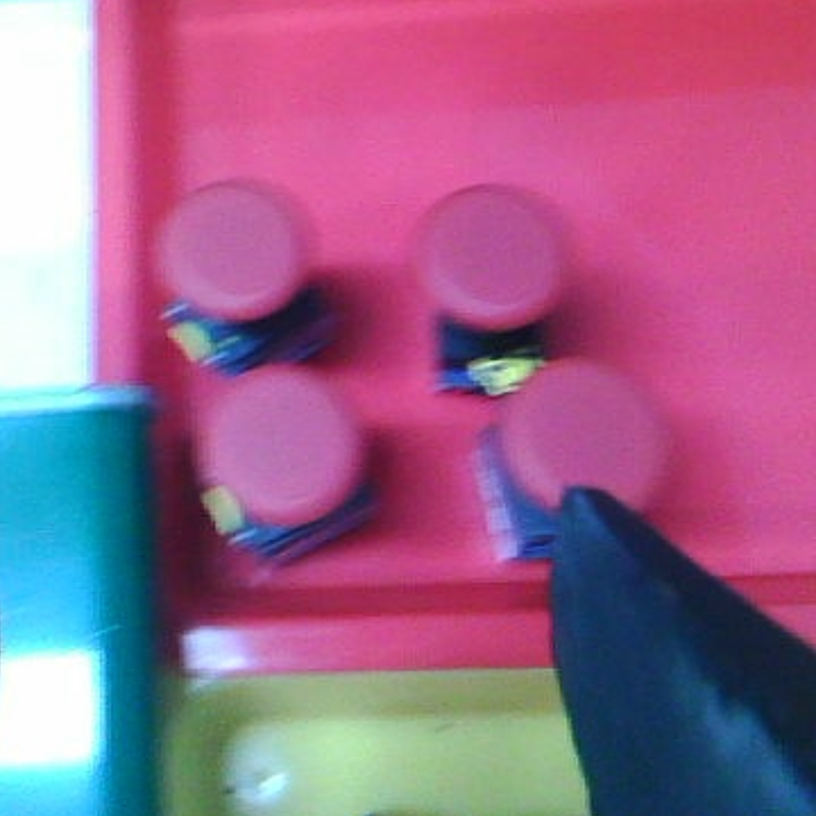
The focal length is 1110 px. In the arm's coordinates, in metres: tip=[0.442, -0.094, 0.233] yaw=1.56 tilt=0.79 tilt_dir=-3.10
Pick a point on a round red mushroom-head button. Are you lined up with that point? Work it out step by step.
Round red mushroom-head button: at (279, 434)
Where the gripper would land if lowered straight down: (337, 714)
Gap right in the picture ≈ -0.009 m
Gap up in the picture ≈ 0.056 m
Picture right, in the arm's axes = (cos(yaw), sin(yaw)) = (cos(1.56), sin(1.56)) = (0.011, 1.000)
Picture up, in the arm's axes = (-sin(yaw), cos(yaw)) = (-1.000, 0.011)
Move = gap right × picture right + gap up × picture up = -0.009 × (0.011, 1.000) + 0.056 × (-1.000, 0.011) = (-0.056, -0.008) m
Goal = tip + move = (0.442, -0.094) + (-0.056, -0.008) = (0.386, -0.102) m
Length of the move = √((-0.056)² + (-0.008)²) = 0.057 m
Lined up (within 0.02 m)? 0.057 ≥ 0.02, so no
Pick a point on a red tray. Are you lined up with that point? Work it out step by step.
Red tray: at (733, 55)
Where the gripper would land if lowered straight down: (337, 714)
Gap right in the picture ≈ 0.141 m
Gap up in the picture ≈ 0.202 m
Picture right, in the arm's axes = (cos(yaw), sin(yaw)) = (cos(1.56), sin(1.56)) = (0.011, 1.000)
Picture up, in the arm's axes = (-sin(yaw), cos(yaw)) = (-1.000, 0.011)
Move = gap right × picture right + gap up × picture up = 0.141 × (0.011, 1.000) + 0.202 × (-1.000, 0.011) = (-0.200, 0.143) m
Goal = tip + move = (0.442, -0.094) + (-0.200, 0.143) = (0.242, 0.049) m
Length of the move = √((-0.200)² + 0.143²) = 0.246 m
Lined up (within 0.02 m)? 0.246 ≥ 0.02, so no
